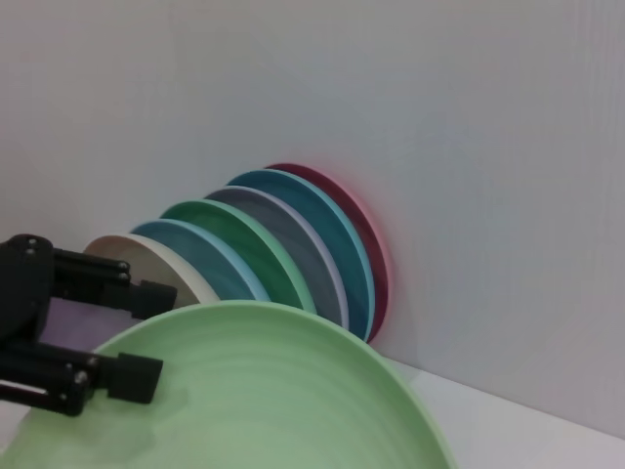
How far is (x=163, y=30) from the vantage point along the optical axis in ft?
1.775

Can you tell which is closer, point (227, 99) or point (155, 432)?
point (155, 432)

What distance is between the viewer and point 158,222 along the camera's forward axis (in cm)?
43.4

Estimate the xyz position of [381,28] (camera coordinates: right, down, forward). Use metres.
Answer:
(0.045, -0.149, 0.429)

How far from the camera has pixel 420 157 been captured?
0.460m

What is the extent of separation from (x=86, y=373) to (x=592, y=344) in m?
0.359

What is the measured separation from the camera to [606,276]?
1.383 feet

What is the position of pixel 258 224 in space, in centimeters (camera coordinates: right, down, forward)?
(-4.5, -0.9, 43.3)

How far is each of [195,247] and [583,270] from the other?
27.7 cm

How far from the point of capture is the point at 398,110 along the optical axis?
1.482 ft

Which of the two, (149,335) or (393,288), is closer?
(149,335)

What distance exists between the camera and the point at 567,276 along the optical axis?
1.434ft

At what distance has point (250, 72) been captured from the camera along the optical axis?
1.678 feet

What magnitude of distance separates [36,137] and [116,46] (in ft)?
0.723

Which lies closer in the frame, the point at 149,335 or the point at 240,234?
the point at 149,335

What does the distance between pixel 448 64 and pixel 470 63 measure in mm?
15

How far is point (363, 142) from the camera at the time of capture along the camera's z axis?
481 mm

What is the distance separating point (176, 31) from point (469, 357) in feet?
1.271

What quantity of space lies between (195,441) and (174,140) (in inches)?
14.72

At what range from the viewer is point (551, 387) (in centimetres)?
48.3

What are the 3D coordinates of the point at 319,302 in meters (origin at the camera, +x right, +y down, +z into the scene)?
(0.000, 0.051, 0.452)
